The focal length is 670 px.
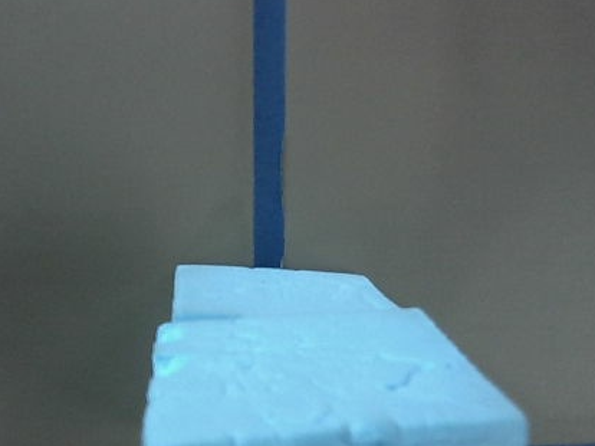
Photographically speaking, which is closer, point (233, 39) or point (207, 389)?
point (207, 389)

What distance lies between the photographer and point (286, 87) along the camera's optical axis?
21.2 cm

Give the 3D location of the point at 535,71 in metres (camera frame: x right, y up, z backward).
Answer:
(0.076, 0.048, -0.222)

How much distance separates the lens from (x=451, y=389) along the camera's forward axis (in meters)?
0.141

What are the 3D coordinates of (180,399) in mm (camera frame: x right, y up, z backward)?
(-21, -32, -119)

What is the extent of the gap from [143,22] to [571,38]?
135 millimetres

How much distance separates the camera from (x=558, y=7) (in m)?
0.221

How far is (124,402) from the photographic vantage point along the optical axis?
21.4 cm

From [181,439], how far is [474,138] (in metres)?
0.152

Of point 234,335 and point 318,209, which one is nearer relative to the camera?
point 234,335

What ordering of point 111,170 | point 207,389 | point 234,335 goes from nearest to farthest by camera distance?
point 207,389, point 234,335, point 111,170

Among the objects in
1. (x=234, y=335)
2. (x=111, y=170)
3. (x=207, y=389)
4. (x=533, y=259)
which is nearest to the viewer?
(x=207, y=389)

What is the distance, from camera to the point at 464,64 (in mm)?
219

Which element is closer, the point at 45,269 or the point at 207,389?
the point at 207,389

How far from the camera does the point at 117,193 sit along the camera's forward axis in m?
0.207

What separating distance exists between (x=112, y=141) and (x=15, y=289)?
2.23 inches

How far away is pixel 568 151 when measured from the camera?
0.227 m

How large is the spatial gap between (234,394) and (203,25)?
0.126 m

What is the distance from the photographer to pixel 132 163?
20.7 centimetres

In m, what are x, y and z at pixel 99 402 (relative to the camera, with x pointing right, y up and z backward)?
(-0.065, -0.059, -0.213)

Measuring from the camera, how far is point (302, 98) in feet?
0.697

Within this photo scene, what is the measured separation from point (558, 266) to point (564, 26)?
0.254 ft

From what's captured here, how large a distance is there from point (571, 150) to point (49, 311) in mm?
177
